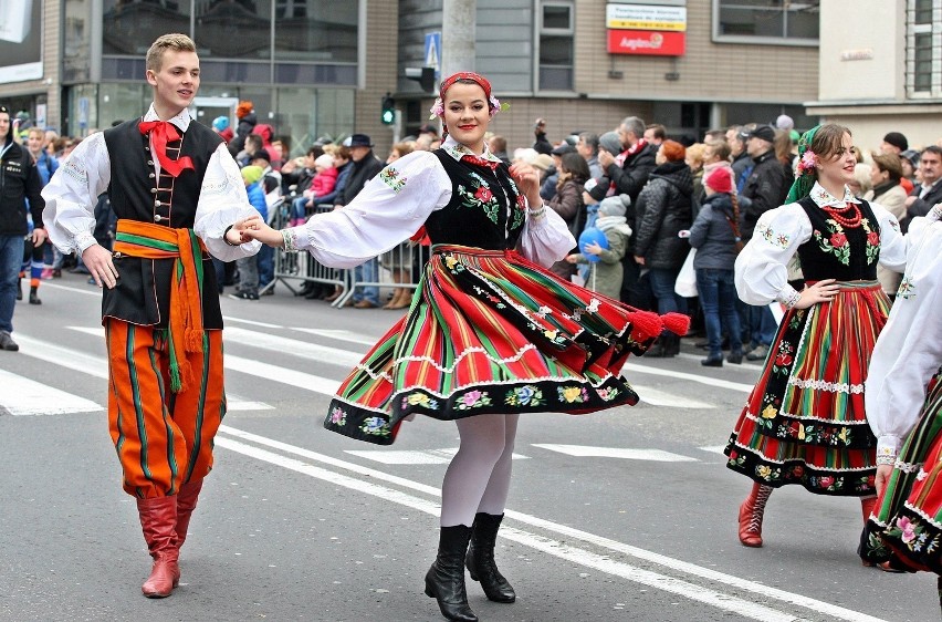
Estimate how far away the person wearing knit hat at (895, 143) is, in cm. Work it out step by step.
Opposite edges: (880, 143), (908, 143)
Real span ≈ 24.0 cm
Apparent span = 908 - 880 = 28 px
Focal length ≈ 1610 px
Distance = focal length × real span / apparent span = 1610 × 24.0 / 28 = 1380.0 cm
